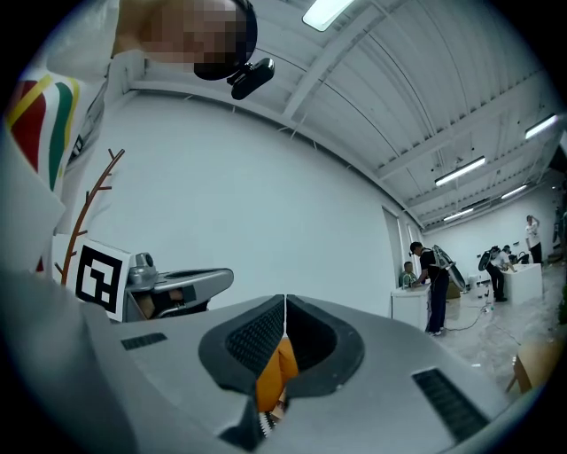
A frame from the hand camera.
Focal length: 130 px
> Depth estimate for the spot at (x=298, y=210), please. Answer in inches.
46.0 in from the camera.
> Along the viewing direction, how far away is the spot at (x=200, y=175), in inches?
About 33.1 in.
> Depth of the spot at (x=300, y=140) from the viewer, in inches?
Depth: 61.4 in.
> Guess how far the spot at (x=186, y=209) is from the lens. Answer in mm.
736 mm from the camera.
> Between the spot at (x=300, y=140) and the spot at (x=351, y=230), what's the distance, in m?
Best guess: 1.305 m.
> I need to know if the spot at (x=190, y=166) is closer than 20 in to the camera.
Nope
